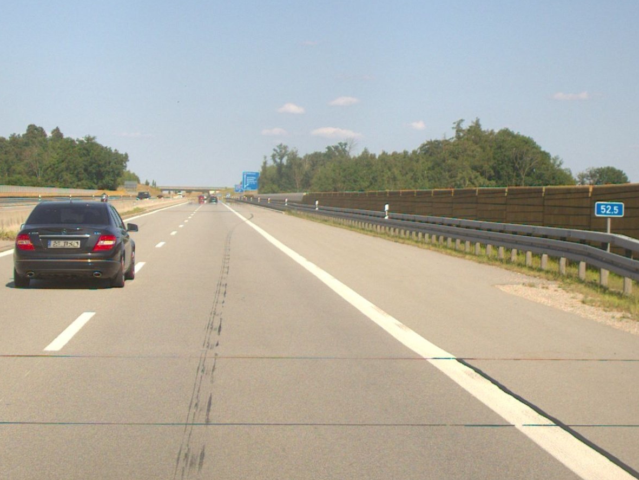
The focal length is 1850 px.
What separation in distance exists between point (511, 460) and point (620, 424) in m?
1.91

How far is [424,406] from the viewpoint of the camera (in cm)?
1328

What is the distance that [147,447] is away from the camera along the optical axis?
10956 millimetres

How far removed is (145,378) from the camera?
14895mm

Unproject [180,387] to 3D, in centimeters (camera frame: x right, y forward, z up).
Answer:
(-107, 1418, -112)

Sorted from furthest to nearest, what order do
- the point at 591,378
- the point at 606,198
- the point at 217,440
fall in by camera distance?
the point at 606,198
the point at 591,378
the point at 217,440

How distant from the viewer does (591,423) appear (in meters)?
12.4

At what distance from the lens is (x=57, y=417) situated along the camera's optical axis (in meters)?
12.3

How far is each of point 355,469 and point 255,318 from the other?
12022mm

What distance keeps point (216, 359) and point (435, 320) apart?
6.01 m

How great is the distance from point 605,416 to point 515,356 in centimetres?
456

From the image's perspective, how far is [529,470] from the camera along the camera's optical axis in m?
10.3

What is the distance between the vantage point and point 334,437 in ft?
37.7

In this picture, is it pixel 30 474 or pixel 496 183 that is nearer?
pixel 30 474

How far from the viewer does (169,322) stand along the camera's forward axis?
21.2 metres

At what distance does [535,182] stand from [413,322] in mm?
30748

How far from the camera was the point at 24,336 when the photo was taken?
61.8 feet

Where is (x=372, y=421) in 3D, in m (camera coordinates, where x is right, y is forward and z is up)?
(0.35, 12.29, -1.19)

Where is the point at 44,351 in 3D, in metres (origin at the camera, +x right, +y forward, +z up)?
(-2.55, 17.10, -1.03)

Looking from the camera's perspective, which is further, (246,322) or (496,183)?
(496,183)

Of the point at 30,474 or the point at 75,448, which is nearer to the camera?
the point at 30,474

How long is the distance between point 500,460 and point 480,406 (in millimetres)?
2633

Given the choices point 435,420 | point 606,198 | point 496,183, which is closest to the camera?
point 435,420
